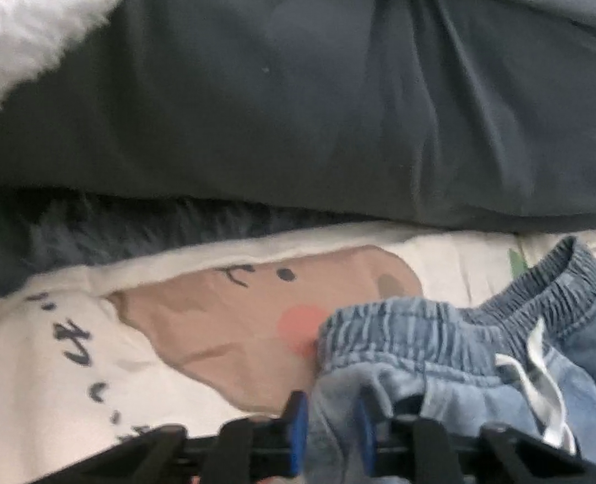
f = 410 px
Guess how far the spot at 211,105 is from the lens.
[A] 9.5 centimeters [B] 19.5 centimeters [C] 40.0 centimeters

[B] 19.5 centimeters

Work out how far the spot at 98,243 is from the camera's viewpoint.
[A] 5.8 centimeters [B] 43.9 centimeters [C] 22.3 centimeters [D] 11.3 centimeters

[C] 22.3 centimeters

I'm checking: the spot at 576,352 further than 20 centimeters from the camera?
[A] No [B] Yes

[B] Yes

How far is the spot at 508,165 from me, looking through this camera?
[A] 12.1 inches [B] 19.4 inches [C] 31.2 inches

[A] 12.1 inches

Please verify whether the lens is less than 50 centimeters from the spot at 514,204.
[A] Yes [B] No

[A] Yes

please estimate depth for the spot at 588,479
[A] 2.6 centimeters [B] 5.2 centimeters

[B] 5.2 centimeters

